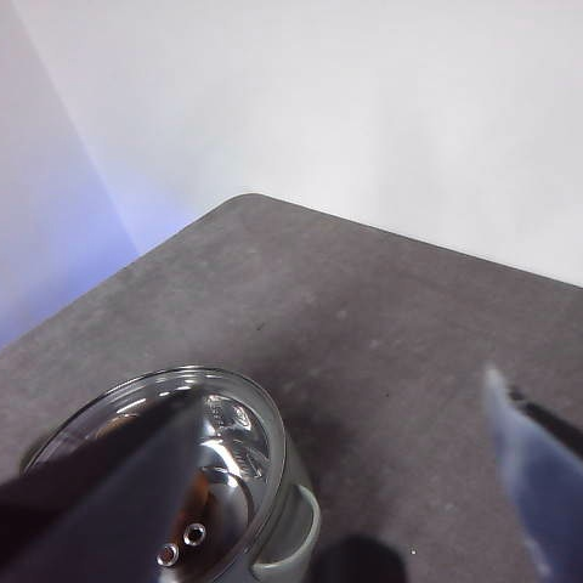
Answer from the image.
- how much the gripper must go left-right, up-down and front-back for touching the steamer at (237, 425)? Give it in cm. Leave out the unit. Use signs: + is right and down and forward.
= -11, 25, 34
